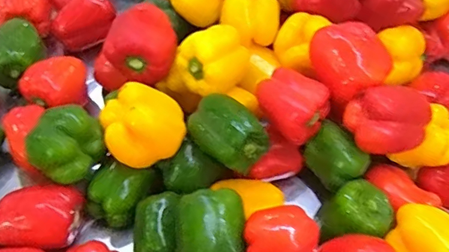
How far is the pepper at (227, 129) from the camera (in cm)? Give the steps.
Endpoints: (199, 102), (266, 152)
Real size: about 9.7 cm
Size in pixels = sqrt((266 - 199)^2 + (152 - 102)^2) = 84 px
Focal length: about 470 px
Depth = focal length * real size / size in pixels = 470 * 9.7 / 84 = 54.3 cm
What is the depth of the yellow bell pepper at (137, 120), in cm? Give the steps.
Endpoints: (100, 122), (185, 122)
Real size: about 9.9 cm
Size in pixels = 185 - 100 = 85 px
Depth = focal length * real size / size in pixels = 470 * 9.9 / 85 = 54.7 cm
